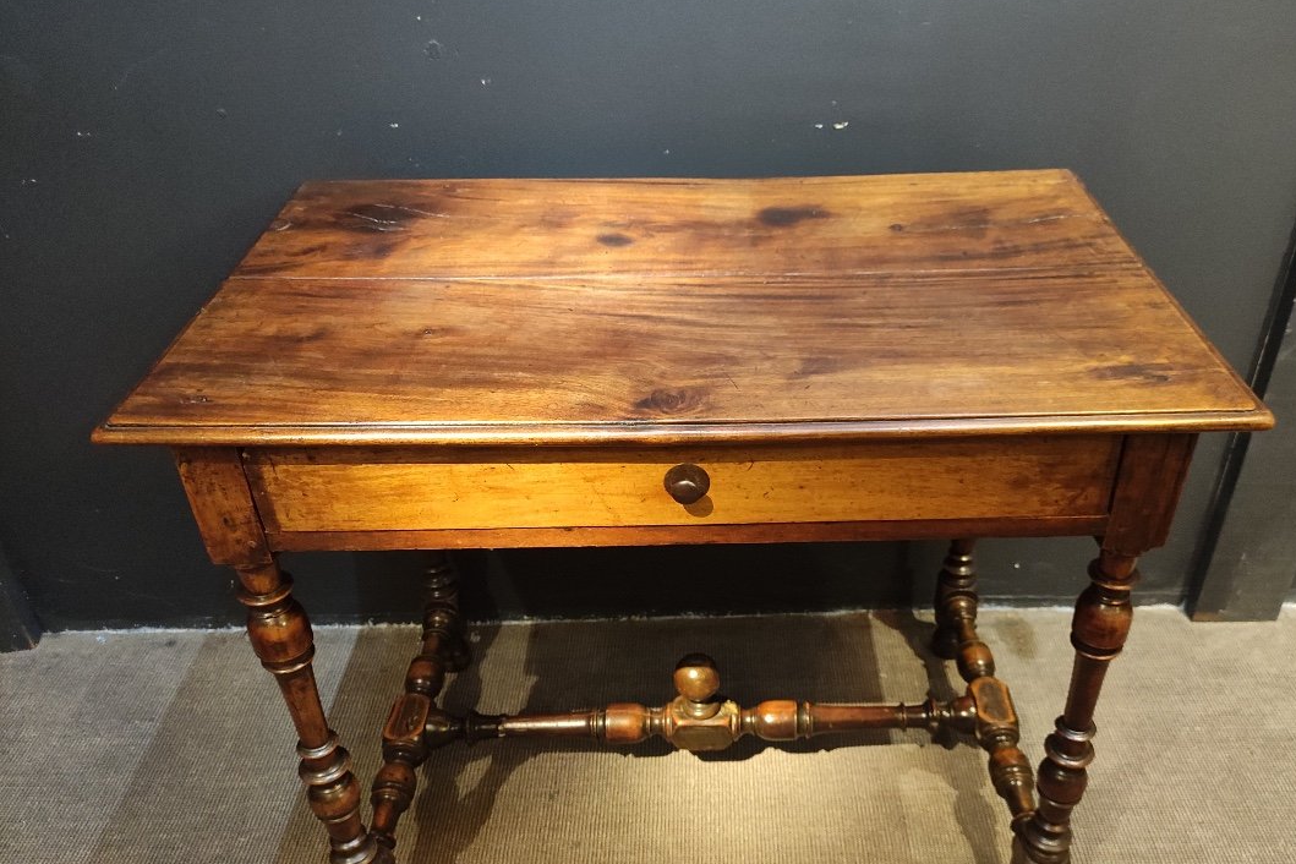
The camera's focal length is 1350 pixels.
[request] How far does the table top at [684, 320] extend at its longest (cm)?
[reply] ~91.9 cm
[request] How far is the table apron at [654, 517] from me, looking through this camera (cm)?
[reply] ~116.7 cm
